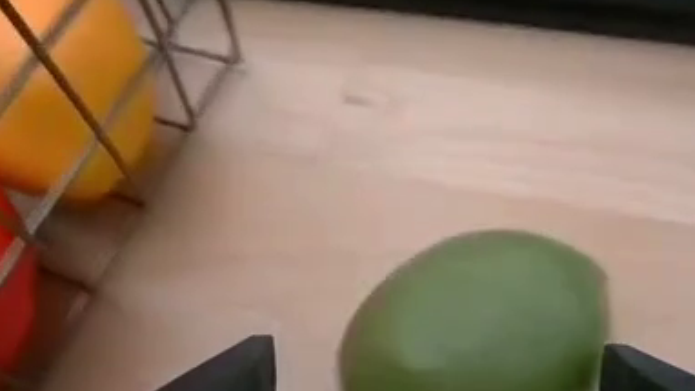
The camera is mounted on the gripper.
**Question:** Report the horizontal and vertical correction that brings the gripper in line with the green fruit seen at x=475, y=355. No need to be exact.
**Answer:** I'd say 6 millimeters to the right and 1 millimeter up.

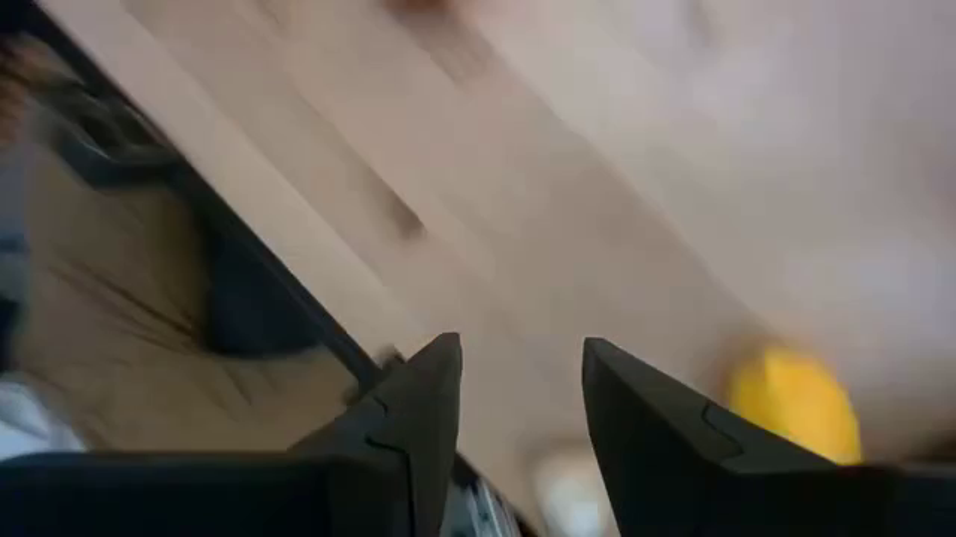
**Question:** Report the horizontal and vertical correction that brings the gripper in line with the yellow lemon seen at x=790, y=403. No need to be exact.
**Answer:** I'd say 120 millimeters to the right and 68 millimeters down.

